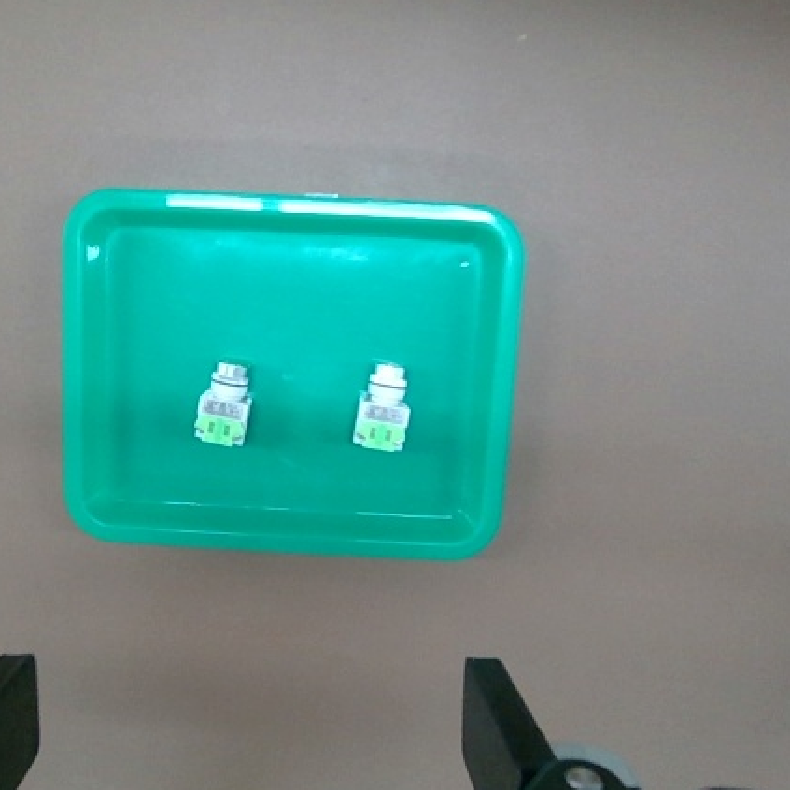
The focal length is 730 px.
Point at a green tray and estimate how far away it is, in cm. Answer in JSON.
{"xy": [307, 290], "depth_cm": 54.9}
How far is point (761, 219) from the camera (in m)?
0.532
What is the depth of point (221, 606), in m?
0.593
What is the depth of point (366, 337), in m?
0.553
